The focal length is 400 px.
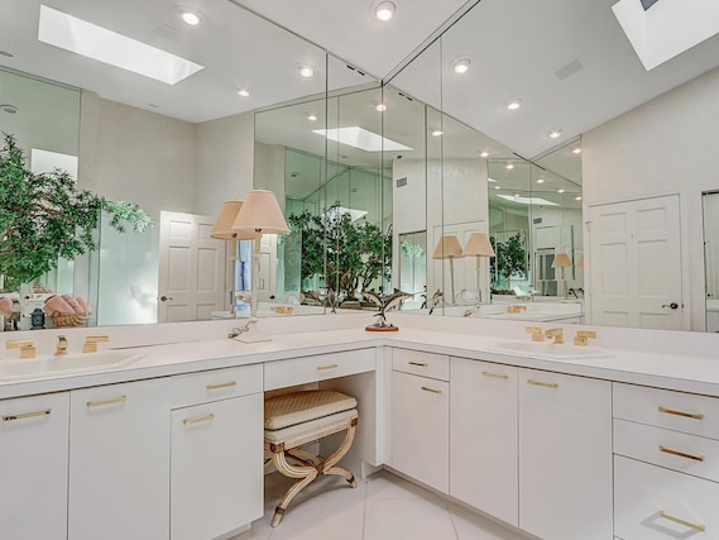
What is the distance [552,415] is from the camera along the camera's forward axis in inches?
64.7

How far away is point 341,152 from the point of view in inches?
123

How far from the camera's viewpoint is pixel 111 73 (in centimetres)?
193

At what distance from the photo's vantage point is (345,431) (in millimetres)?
2568

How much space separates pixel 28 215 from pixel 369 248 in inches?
83.9

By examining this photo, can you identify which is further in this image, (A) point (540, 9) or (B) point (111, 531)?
(A) point (540, 9)

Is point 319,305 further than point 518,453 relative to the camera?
Yes

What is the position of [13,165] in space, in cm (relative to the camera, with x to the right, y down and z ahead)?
(-146, -44, 165)

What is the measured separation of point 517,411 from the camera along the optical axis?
1.76 meters

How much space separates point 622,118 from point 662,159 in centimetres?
30

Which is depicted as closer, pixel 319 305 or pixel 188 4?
pixel 188 4

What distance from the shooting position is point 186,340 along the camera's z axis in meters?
2.11

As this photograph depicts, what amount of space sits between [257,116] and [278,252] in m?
0.91

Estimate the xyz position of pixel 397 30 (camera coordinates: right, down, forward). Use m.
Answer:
(0.26, -1.61, 2.67)

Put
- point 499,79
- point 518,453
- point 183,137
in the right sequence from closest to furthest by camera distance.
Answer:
point 518,453, point 183,137, point 499,79

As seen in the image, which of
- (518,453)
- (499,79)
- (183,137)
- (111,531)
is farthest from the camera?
(499,79)

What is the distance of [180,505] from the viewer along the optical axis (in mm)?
1555

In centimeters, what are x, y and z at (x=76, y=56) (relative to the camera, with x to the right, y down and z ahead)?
(-132, -99, 183)

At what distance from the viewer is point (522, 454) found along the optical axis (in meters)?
1.73

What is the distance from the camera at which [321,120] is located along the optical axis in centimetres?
303

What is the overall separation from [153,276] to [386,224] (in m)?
1.80

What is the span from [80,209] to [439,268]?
7.24 ft

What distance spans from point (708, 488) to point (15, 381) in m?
2.22
